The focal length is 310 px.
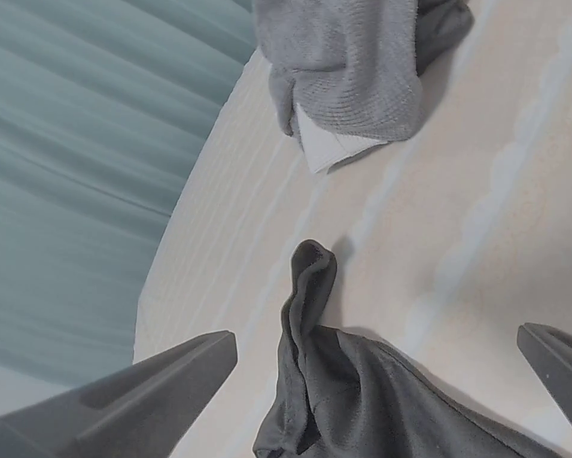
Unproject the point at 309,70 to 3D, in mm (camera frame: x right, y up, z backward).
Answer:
(13, 111, -203)

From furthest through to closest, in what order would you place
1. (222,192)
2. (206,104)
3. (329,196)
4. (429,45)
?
(206,104)
(222,192)
(329,196)
(429,45)

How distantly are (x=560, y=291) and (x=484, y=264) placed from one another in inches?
1.45

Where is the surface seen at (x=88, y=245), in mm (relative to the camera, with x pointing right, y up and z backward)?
(-994, -103, -1496)

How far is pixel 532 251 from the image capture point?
4.02 inches

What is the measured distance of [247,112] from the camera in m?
0.636

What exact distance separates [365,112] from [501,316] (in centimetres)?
13.1

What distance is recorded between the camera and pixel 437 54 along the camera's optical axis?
17.0cm

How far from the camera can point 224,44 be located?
117.7 cm

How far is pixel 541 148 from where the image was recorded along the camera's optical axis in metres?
0.105

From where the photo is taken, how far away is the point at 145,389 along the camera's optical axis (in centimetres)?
6.9

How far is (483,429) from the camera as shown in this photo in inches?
3.92

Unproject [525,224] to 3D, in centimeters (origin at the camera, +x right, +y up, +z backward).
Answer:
(10.1, -0.1, -10.7)

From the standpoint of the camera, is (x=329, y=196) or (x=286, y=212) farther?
(x=286, y=212)

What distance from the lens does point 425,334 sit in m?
0.140

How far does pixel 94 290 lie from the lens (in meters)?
1.636

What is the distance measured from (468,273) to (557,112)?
0.089 m

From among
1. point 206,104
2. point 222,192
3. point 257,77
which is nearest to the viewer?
point 222,192

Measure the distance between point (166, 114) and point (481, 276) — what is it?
1403 millimetres

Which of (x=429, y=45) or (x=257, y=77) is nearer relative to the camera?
(x=429, y=45)

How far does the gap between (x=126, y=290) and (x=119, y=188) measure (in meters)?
0.590

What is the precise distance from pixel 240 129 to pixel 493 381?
0.619 meters

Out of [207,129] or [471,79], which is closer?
[471,79]
